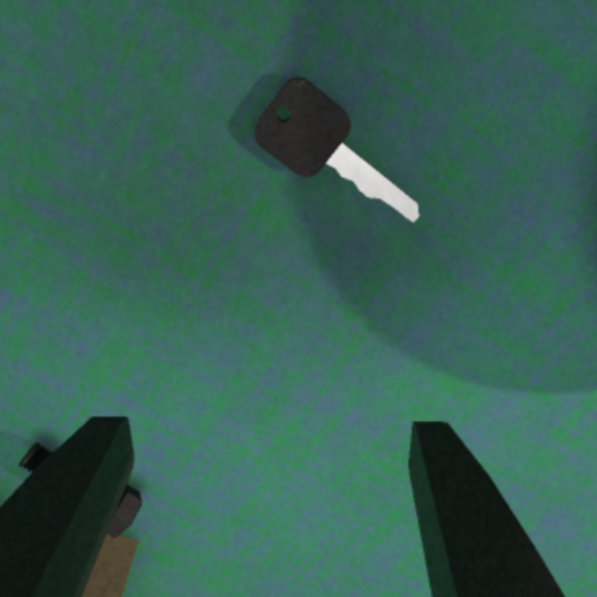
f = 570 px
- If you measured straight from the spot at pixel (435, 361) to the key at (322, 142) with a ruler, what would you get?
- Roughly 8.6 centimeters
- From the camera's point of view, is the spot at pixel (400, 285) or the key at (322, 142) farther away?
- The spot at pixel (400, 285)
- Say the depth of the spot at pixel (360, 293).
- Roughly 18.5 centimeters
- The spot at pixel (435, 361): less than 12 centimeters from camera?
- No
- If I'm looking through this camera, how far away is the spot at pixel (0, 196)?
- Roughly 17.1 centimeters
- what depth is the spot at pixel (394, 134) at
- Roughly 16.2 centimeters
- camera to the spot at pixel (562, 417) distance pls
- Roughly 20.8 centimeters
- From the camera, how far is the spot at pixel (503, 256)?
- Roughly 17.9 centimeters
